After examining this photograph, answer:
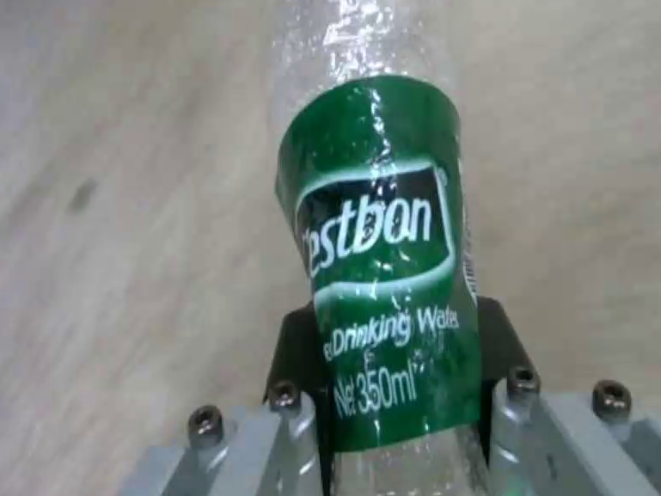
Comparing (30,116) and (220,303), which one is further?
(30,116)

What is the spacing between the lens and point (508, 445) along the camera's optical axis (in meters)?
0.089

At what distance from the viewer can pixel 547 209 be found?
0.630ft

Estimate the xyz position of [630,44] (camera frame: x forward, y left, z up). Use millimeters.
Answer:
(204, -151, 77)

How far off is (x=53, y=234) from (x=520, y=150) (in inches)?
9.70

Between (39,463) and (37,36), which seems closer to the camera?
(39,463)

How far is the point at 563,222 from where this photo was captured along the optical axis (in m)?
0.189

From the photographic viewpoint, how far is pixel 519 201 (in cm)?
19.5

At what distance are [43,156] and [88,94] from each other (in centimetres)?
3.6

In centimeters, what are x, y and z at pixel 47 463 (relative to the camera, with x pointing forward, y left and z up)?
(20.4, 13.2, -7.6)

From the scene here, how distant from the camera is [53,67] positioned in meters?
0.266

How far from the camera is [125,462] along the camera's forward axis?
0.650ft

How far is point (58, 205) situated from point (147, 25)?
94 mm

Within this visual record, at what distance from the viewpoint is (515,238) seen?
19.1 centimetres

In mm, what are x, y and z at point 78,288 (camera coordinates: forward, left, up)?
(226, 130, -16)

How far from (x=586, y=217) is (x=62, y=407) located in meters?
0.258

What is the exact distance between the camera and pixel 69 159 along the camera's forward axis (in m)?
0.248

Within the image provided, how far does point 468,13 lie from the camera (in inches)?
8.83

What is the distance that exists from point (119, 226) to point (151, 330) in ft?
0.162

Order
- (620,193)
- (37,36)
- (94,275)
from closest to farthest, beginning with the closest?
(620,193)
(94,275)
(37,36)

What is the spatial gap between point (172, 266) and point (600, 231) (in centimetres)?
20.6

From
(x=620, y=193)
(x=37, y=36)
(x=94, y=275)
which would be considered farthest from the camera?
(x=37, y=36)
